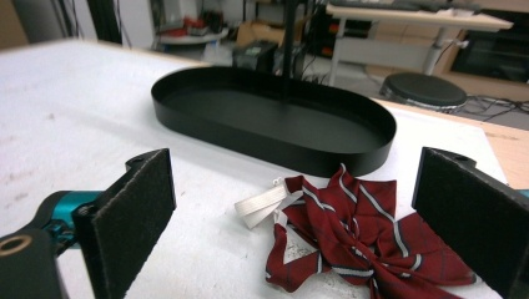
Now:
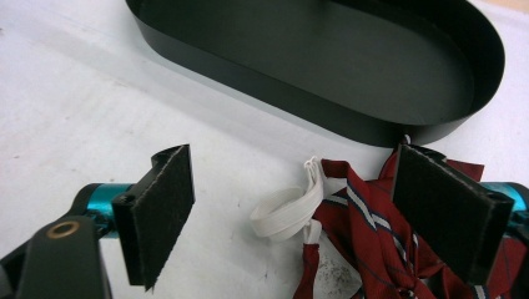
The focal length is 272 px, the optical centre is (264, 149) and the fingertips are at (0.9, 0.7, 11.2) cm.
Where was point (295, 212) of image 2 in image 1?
[266, 197]
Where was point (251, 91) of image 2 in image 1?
[235, 147]
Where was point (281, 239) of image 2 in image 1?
[257, 221]
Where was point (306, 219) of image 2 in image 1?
[274, 206]
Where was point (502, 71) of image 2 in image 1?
[395, 128]
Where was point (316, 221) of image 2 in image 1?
[283, 212]
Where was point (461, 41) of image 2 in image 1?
[373, 121]
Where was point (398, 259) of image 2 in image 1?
[343, 228]
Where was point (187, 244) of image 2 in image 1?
[184, 237]
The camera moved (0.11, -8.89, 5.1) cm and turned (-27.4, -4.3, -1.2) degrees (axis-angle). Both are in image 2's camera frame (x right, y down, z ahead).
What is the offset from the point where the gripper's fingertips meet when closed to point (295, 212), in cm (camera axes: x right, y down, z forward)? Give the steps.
Same point in image 1: (266, 197)
Lens distortion: small
Corrected for the turn = (266, 197) rotated by (27.4, 4.3, 1.2) degrees = (288, 64)
Parallax in y = 64 − 212 = -148 px
Pixels from centre = 64 − 149 = -85 px
Depth = (focal length × move down − pixels from centre × move ahead) ÷ parallax = (272 × (-8.89) − (-85) × 5.1) ÷ (-148) = (-2418.08 − (-433.5)) ÷ (-148) = -1984.58 ÷ (-148) = 13.4 cm
Right of the camera = (x − centre x) × depth ÷ focal length = (295 − 264) × 13.4 ÷ 272 = 1.5 cm
Down from the camera = (y − centre y) × depth ÷ focal length = (212 − 149) × 13.4 ÷ 272 = 3.1 cm
From the fingertips = (right, down, depth) − fingertips = (1.5, 3.1, 13.4) − (0.9, 0.7, 11.2) = (0.6, 2.4, 2.2) cm
Between the fingers? no
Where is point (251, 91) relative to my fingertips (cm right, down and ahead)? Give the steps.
Same point in image 1: (235, 147)
Lens distortion: small
Corrected for the turn = (235, 147) rotated by (27.4, 4.3, 1.2) degrees = (255, 5)
Parallax in y = 5 − 91 = -86 px
Pixels from centre = 5 − 149 = -144 px
Depth = (focal length × move down − pixels from centre × move ahead) ÷ parallax = (272 × (-8.89) − (-144) × 5.1) ÷ (-86) = (-2418.08 − (-734.4)) ÷ (-86) = -1683.68 ÷ (-86) = 19.6 cm
Right of the camera = (x − centre x) × depth ÷ focal length = (251 − 264) × 19.6 ÷ 272 = -0.9 cm
Down from the camera = (y − centre y) × depth ÷ focal length = (91 − 149) × 19.6 ÷ 272 = -4.2 cm
From the fingertips = (right, down, depth) − fingertips = (-0.9, -4.2, 19.6) − (0.9, 0.7, 11.2) = (-1.8, -4.9, 8.4) cm
Between the fingers? no
